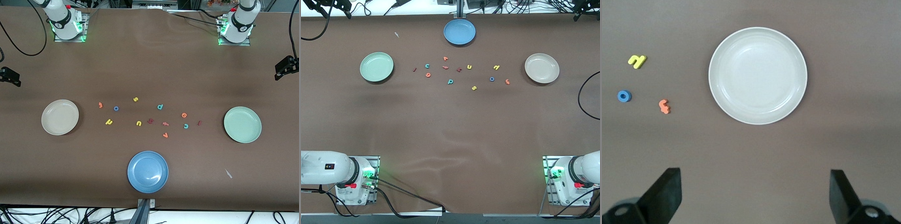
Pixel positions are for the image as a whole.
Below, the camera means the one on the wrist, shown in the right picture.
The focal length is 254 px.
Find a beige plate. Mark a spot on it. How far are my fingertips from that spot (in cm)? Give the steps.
Where the fingertips would meet: pixel (757, 175), depth ~ 16.4 cm
Beige plate: pixel (757, 75), depth ~ 52.9 cm
Ahead = object depth - fingertip depth = 52.9 - 16.4 = 36.5 cm
Right of the fingertips ~ -2.5 cm
Down from the fingertips ~ -7.5 cm
Distance = sqrt(ahead**2 + right**2 + down**2) = sqrt(36.5**2 + (-2.5)**2 + (-7.5)**2) = 37.3 cm
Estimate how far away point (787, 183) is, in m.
0.574
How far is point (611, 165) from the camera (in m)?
0.576
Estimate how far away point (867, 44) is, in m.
0.520
